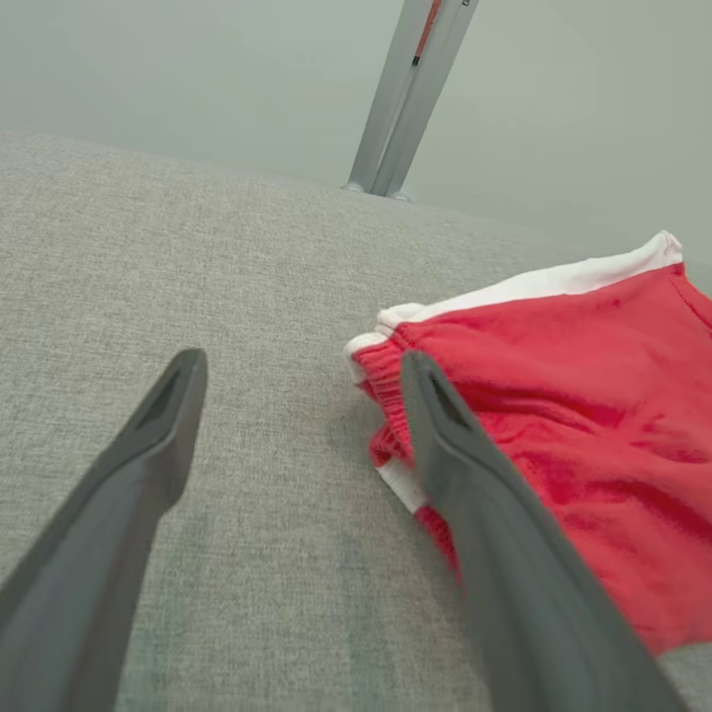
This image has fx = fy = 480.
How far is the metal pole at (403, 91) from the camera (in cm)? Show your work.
Actual size ≈ 7.7 cm
Endpoints: (378, 83), (436, 102)
Size in the image = √((436 − 378)² + (102 − 83)²) = 61 px
Distance from the camera = focal length × actual size / size in the image = 480 × 7.7 / 61 = 60.6 cm
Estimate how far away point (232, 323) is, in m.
0.206
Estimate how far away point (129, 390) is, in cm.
17.1
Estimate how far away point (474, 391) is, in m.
0.152
